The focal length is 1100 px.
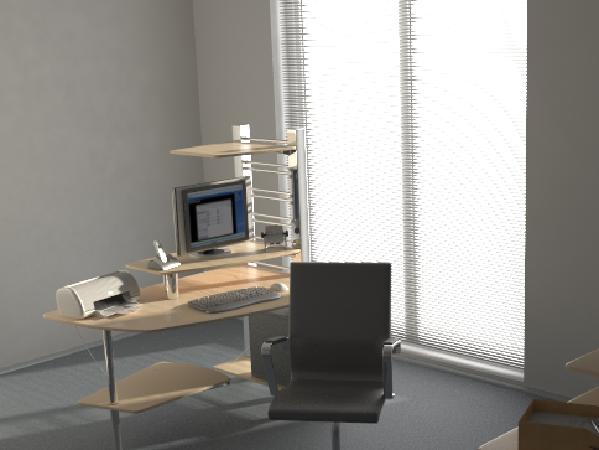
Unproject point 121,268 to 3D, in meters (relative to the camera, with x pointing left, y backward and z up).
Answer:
(1.25, -7.70, -0.31)

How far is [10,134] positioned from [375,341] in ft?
10.1

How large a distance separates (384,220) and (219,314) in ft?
5.88

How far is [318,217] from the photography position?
24.5 ft

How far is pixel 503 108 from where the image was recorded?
6387mm

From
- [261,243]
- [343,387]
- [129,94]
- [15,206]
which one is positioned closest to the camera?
[343,387]

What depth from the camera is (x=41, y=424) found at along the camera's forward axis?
616 centimetres

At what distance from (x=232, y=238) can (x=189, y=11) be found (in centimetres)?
234

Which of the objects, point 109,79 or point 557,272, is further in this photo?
point 109,79

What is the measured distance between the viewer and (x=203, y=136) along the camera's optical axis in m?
8.07

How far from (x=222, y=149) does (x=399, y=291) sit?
162cm

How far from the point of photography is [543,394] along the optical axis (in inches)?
246

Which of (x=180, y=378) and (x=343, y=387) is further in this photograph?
(x=180, y=378)

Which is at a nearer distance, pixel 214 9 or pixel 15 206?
pixel 15 206

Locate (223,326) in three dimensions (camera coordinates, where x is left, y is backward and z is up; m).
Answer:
(0.55, -7.93, -0.74)

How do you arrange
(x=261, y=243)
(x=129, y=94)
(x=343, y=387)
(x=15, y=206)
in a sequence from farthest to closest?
(x=129, y=94)
(x=15, y=206)
(x=261, y=243)
(x=343, y=387)

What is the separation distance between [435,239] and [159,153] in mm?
2207

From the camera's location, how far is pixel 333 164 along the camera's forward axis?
23.8 ft

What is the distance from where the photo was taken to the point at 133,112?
25.0 feet

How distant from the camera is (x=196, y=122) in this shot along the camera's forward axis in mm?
8033

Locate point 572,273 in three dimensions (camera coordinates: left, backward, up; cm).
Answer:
(-149, -602, -27)

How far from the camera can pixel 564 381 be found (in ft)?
20.2

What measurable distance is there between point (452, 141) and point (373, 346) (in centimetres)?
185
